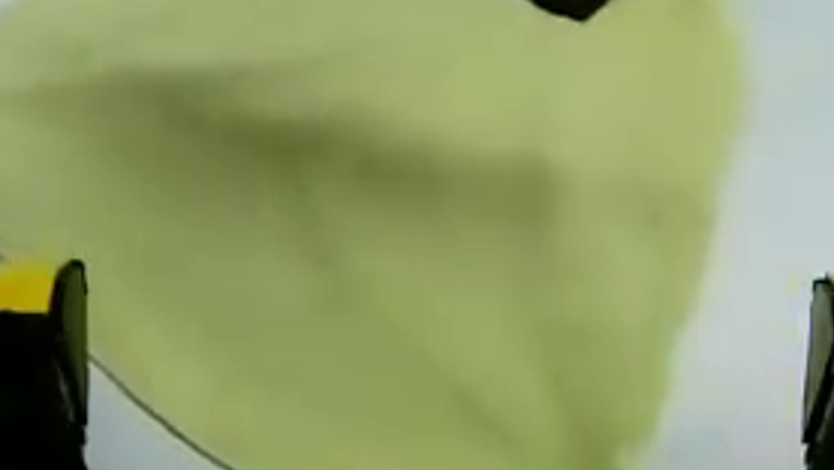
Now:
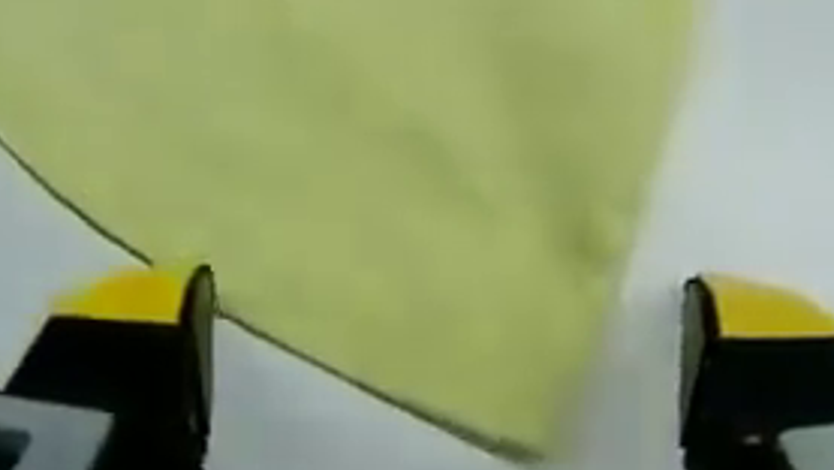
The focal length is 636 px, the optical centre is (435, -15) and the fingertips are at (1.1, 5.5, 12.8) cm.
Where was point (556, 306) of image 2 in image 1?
out of view
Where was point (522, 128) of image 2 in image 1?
[548, 383]
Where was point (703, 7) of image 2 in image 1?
[710, 264]
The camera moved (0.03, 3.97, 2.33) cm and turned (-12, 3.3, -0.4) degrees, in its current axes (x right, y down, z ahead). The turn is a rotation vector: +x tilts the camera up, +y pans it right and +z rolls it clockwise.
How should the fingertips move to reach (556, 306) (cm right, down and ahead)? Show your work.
Same point in image 1: out of view, so can't triangulate
Depth by eye: about 11.4 cm
Right of the camera: about 2.4 cm
Down from the camera: about 6.4 cm
Offset = (right, down, depth) - fingertips = (2.4, 6.4, 11.4) - (1.1, 5.5, 12.8) = (1.3, 0.9, -1.4) cm
Between the fingers? yes
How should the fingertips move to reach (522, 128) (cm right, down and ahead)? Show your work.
Same point in image 1: (548, 383)
Lens distortion: too large to triangulate
Depth by eye: about 13.8 cm
Right of the camera = (x - centre x) * depth / focal length = (522 - 435) * 13.8 / 636 = 1.9 cm
Down from the camera = (y - centre y) * depth / focal length = (128 - (-15)) * 13.8 / 636 = 3.1 cm
Offset = (right, down, depth) - fingertips = (1.9, 3.1, 13.8) - (1.1, 5.5, 12.8) = (0.8, -2.4, 1.0) cm
Between the fingers? no
